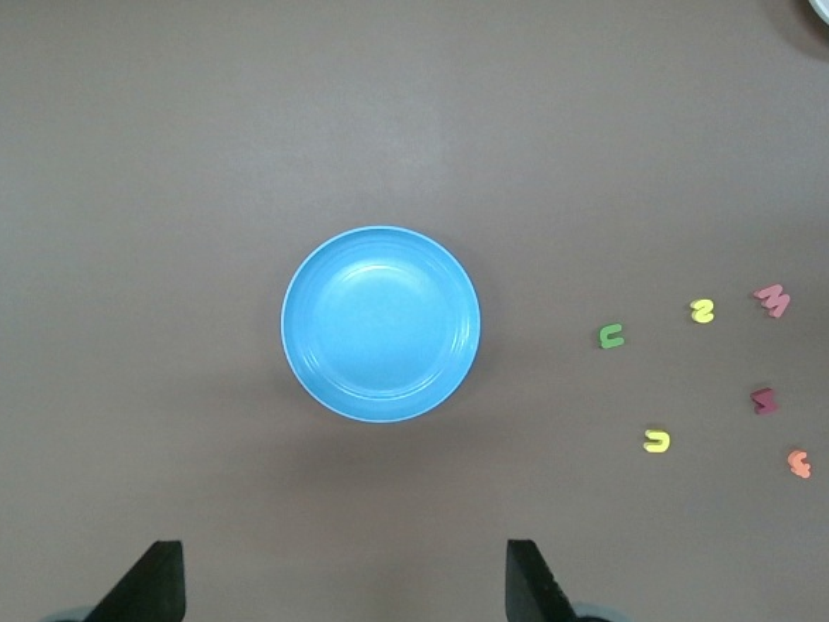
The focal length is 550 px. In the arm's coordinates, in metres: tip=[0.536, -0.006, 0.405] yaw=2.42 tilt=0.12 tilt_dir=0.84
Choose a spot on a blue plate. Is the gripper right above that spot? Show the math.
Blue plate: at (380, 324)
Spot straight below the gripper: (371, 323)
Gap right in the image ~ 0.010 m
Gap up in the image ~ -0.001 m
Image right, in the arm's axes = (cos(yaw), sin(yaw)) = (cos(2.42), sin(2.42)) = (-0.751, 0.661)
Image up, in the arm's axes = (-sin(yaw), cos(yaw)) = (-0.661, -0.751)
Move = gap right * image right + gap up * image up = 0.010 * (-0.751, 0.661) + (-0.001) * (-0.661, -0.751) = (-0.007, 0.007) m
New position = tip + move = (0.536, -0.006) + (-0.007, 0.007) = (0.529, 0.001) m
Length of the move = sqrt((-0.007)**2 + 0.007**2) = 0.010 m
Lined up (within 0.02 m)? 0.010 < 0.02, so yes
